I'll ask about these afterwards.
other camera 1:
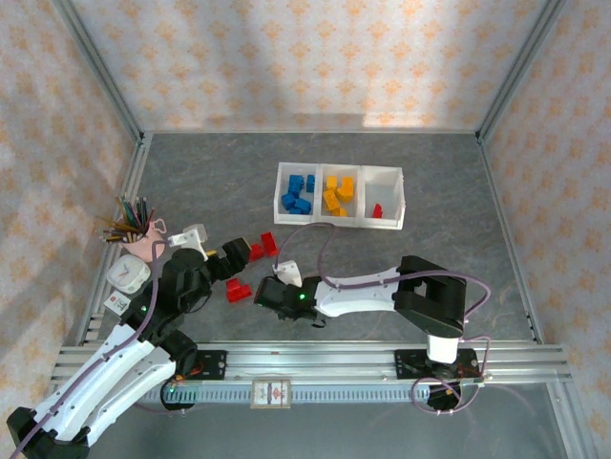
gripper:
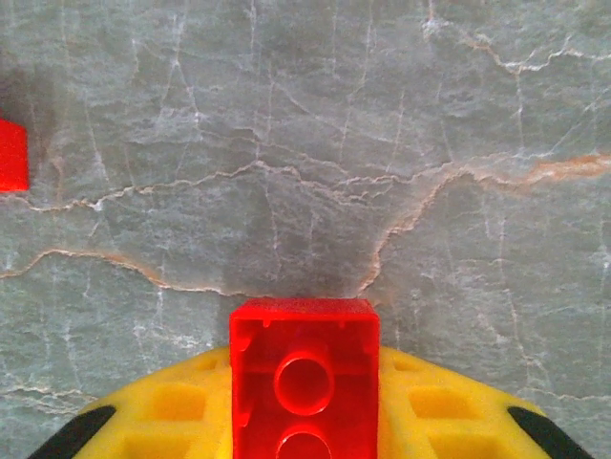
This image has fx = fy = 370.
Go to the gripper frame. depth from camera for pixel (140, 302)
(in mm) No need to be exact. 107 mm
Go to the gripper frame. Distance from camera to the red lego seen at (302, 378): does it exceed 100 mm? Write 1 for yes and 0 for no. 0
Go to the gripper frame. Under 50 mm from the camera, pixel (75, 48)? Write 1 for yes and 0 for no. 0
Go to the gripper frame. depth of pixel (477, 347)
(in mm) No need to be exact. 99 mm
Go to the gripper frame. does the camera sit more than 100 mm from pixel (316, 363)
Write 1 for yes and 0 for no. 0
